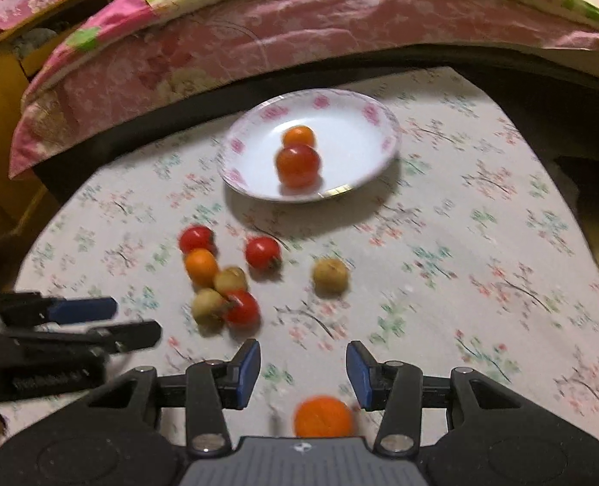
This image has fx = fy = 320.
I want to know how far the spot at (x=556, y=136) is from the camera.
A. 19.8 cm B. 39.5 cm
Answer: B
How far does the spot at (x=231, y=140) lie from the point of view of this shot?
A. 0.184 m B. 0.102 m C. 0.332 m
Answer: C
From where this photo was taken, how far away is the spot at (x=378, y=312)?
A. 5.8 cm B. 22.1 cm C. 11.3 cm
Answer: B
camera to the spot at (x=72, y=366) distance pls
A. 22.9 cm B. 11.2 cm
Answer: B
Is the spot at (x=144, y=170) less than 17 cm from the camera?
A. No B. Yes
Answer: A
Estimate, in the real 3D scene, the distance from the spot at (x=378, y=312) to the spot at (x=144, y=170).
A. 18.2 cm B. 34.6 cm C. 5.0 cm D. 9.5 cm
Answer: B
